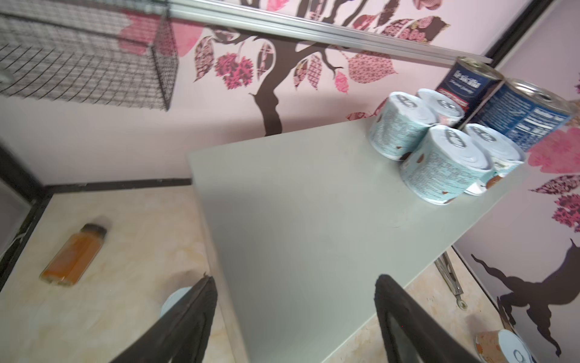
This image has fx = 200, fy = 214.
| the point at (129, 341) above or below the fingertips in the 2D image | Below |
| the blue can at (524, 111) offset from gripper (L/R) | 306 millimetres to the right |
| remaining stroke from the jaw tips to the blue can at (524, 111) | 205 millimetres |
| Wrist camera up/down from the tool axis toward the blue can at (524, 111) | Up |
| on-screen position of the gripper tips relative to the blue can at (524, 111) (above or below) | Below |
